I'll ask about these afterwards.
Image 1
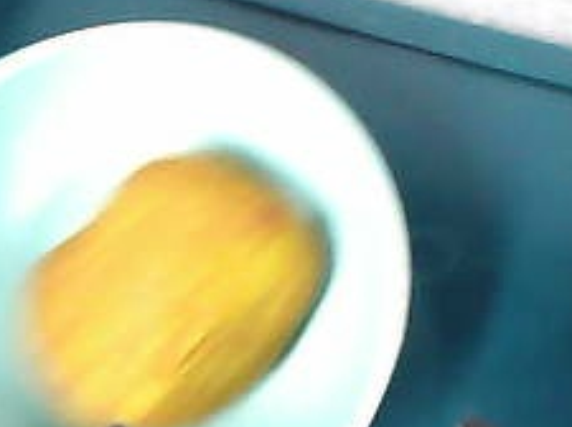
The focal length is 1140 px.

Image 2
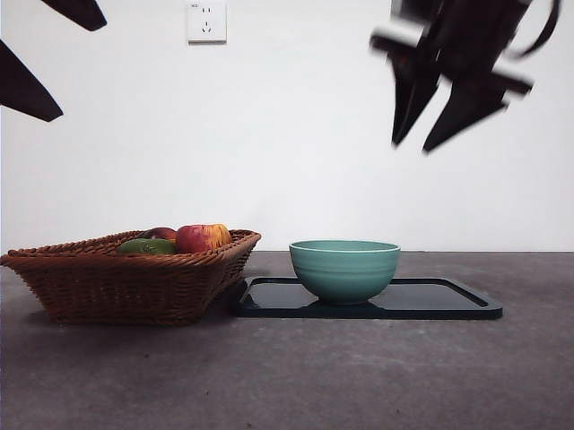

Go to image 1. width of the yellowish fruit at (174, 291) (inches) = 3
